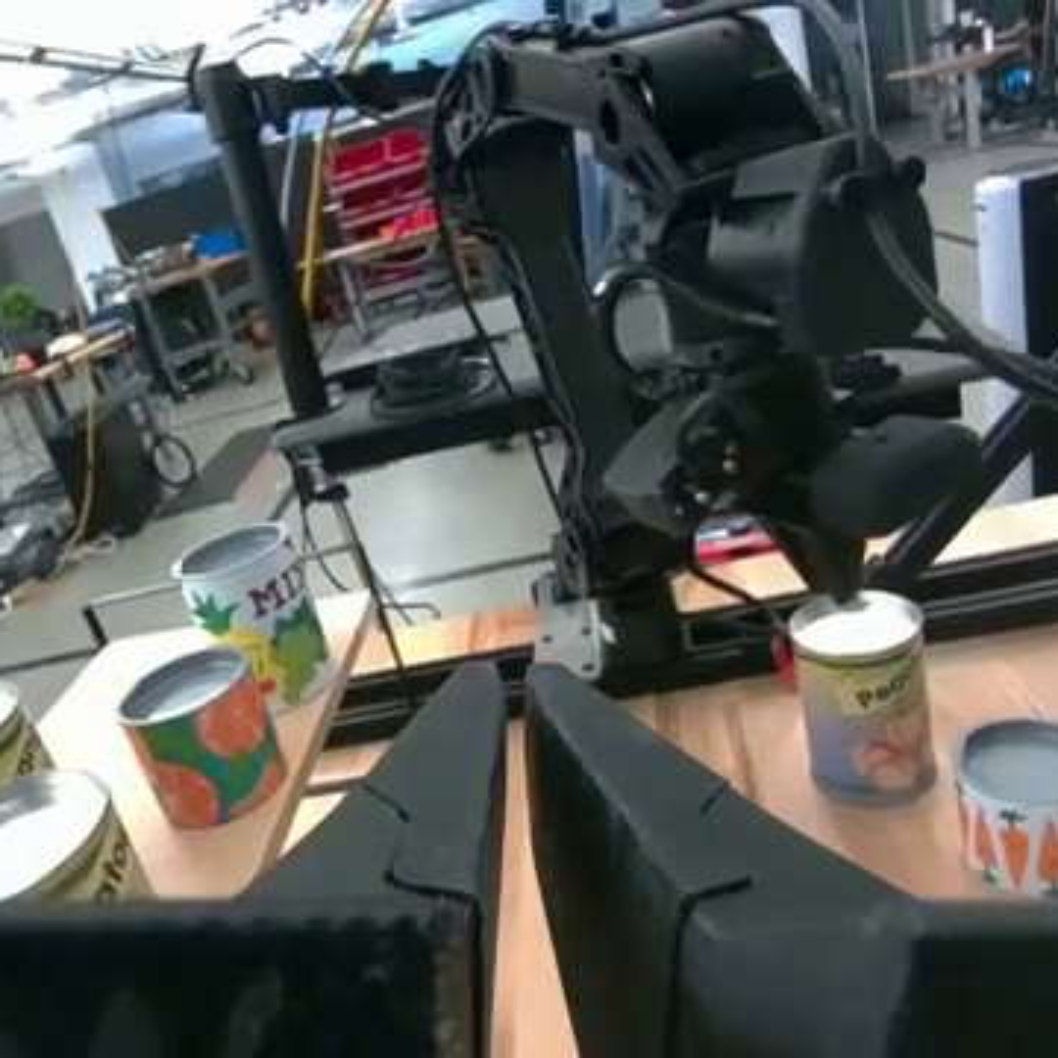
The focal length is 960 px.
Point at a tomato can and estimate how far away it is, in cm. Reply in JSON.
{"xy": [192, 709], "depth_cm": 40.4}
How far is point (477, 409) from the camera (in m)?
1.04
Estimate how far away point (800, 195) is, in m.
0.34
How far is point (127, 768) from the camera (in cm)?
49.0
